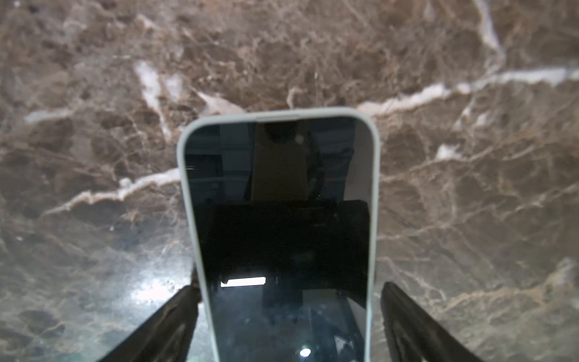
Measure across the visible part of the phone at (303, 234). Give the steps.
True span ≈ 8.5 cm
Opposite edges: (191, 234), (375, 234)
Apparent span = 375 − 191 = 184 px
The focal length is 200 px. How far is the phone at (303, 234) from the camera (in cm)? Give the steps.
Depth = focal length × true span / apparent span = 200 × 8.5 / 184 = 9.2 cm
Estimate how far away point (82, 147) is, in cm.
8.0
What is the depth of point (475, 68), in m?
0.082
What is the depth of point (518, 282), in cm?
10.7
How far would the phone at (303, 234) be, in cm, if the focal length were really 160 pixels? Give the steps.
Depth = focal length × true span / apparent span = 160 × 8.5 / 184 = 7.4 cm
